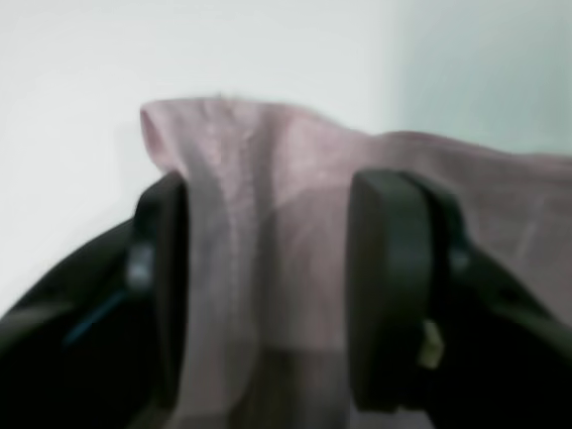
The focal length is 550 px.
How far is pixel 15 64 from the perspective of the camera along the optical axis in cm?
12.0

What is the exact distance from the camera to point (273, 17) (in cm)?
12.9

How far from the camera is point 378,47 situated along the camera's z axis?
131mm

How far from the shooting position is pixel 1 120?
4.69 inches

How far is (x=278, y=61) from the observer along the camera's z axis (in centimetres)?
12.8

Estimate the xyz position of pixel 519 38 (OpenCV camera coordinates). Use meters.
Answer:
(0.057, -0.043, 0.136)

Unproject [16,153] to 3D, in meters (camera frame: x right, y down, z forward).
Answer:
(-0.058, -0.013, 0.119)

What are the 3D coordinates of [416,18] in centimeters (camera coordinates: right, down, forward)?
(3.1, -4.7, 13.3)

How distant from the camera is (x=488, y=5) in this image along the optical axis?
135mm

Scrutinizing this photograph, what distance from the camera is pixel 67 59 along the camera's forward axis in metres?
0.122

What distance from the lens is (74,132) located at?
0.397 feet

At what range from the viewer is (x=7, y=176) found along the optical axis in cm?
11.8
